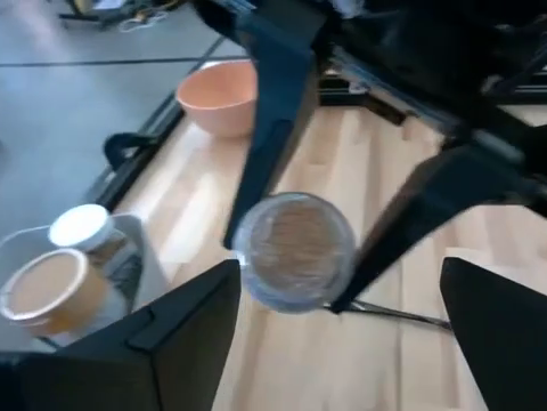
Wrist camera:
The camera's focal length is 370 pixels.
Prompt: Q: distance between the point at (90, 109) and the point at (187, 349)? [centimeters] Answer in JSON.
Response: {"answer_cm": 316.0}

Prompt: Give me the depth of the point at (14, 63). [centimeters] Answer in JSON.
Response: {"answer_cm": 370.7}

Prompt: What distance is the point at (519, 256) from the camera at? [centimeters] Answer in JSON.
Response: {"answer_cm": 33.7}

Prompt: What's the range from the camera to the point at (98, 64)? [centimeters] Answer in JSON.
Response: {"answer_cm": 345.2}

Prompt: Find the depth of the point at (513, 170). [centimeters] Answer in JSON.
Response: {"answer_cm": 10.4}

